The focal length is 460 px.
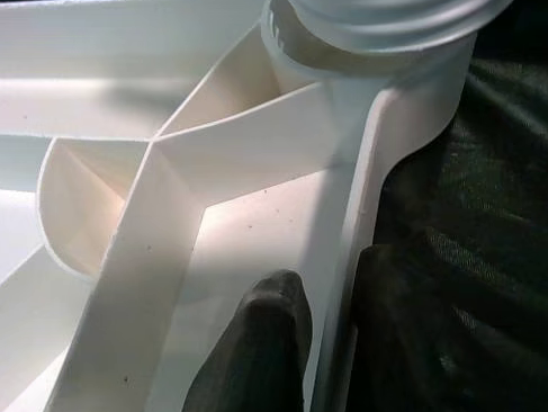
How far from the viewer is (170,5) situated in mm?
165

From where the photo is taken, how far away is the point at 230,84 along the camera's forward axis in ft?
0.499

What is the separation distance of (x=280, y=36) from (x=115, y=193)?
0.250 feet

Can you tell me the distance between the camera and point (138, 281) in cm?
12.7

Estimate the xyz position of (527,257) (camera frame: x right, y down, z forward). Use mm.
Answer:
(65, 13, 115)

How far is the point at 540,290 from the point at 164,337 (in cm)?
10.1

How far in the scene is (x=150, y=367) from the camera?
0.415ft

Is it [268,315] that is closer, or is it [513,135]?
[268,315]

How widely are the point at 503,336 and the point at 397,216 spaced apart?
0.042 m

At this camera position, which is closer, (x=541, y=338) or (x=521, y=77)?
(x=541, y=338)

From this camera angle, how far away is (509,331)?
0.356 feet

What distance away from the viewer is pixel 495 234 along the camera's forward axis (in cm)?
12.1

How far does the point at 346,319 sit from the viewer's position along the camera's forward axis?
85 millimetres

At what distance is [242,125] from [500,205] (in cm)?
7.4

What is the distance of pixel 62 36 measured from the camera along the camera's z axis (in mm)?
194

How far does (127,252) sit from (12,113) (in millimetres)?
131

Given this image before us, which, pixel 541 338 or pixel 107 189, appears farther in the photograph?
pixel 107 189

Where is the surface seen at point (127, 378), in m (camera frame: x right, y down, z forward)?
(-0.038, 0.045, 0.119)

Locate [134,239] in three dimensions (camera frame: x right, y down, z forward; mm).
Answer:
(-39, 9, 128)

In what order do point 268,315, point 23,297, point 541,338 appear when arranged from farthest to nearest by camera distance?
1. point 23,297
2. point 541,338
3. point 268,315

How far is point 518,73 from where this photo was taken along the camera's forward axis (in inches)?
5.47

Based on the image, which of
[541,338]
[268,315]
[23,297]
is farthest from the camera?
[23,297]
